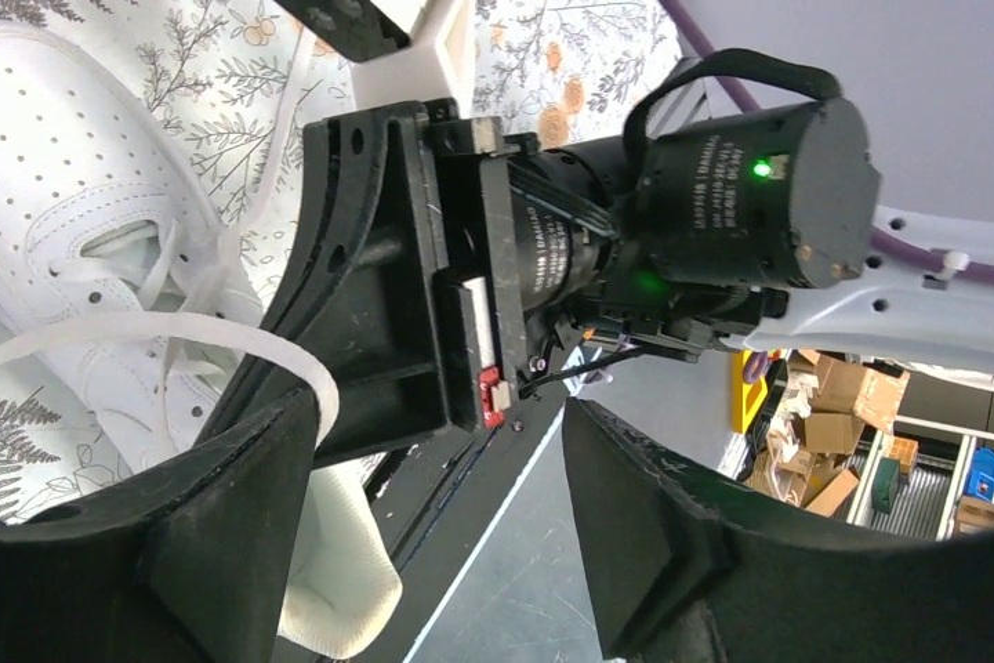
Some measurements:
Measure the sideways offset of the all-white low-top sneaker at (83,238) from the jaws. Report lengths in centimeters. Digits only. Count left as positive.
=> 12.4
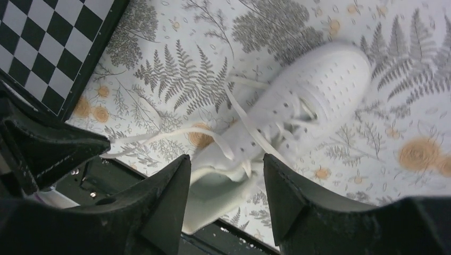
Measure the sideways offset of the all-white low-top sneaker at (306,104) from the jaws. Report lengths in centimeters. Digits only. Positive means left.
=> -8.2
